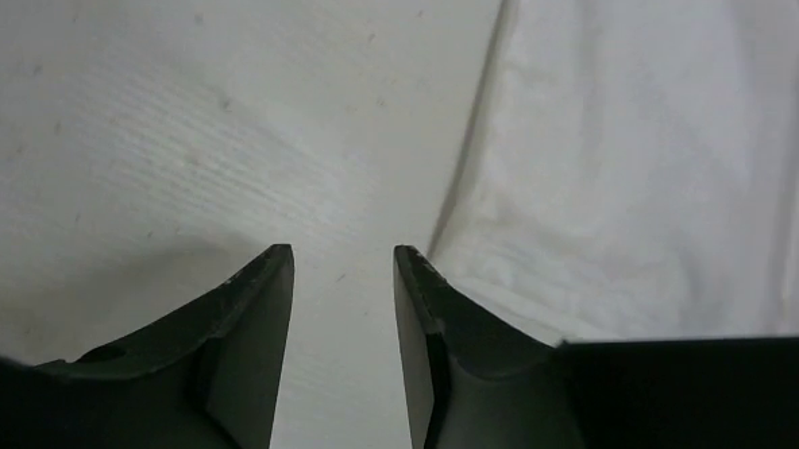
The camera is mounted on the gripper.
Going 8.3 centimeters along the direction the fingers point: short of the thin white fabric garment located at x=624, y=211 still?
yep
how much left or right till im lined up with the thin white fabric garment located at x=624, y=211
Answer in centimetres.
right by 16.7 centimeters
